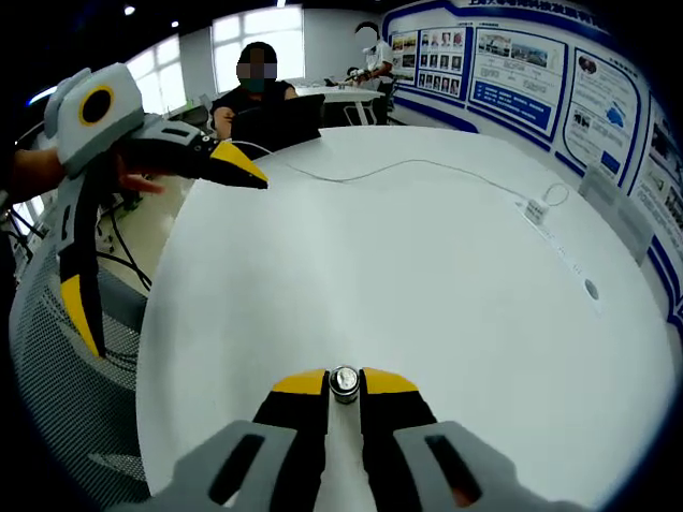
Q: Is pixel (291,269) nearer to the point the photo was taken from than pixel (427,90)?
A: yes
Q: what depth is pixel (449,93) at
A: 213.8 centimeters
Q: How far does the camera sit from the seated person near (256,100)?
A: 78.3 centimeters
